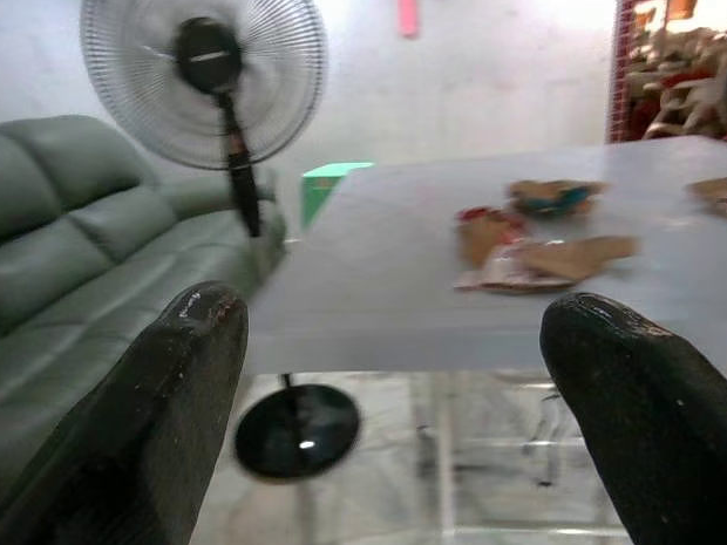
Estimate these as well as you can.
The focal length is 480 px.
Which is at a greater distance from the camera, the black pedestal fan at pixel (208, 83) or the surface at (645, 471)? the black pedestal fan at pixel (208, 83)
Is the surface at (525, 195) at less than 1000 millimetres from the camera? Write 1 for yes and 0 for no. 1
Given the surface at (477, 335) and the surface at (640, 372), return the one farther from the camera. the surface at (477, 335)
